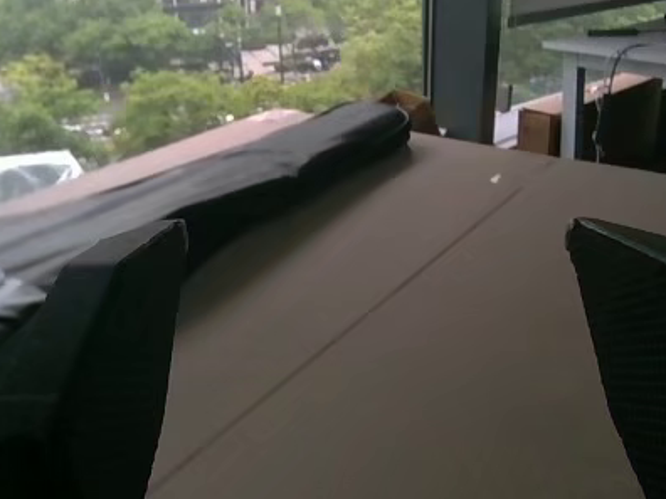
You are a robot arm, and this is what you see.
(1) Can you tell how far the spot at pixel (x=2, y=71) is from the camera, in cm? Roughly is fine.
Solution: 101
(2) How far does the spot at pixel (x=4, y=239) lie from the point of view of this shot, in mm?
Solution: 452
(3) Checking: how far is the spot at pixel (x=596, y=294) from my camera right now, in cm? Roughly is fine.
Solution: 10
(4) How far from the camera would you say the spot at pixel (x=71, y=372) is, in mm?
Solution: 62
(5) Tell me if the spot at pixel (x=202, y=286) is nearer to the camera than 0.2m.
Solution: No.
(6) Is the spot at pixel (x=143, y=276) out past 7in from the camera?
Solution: No.
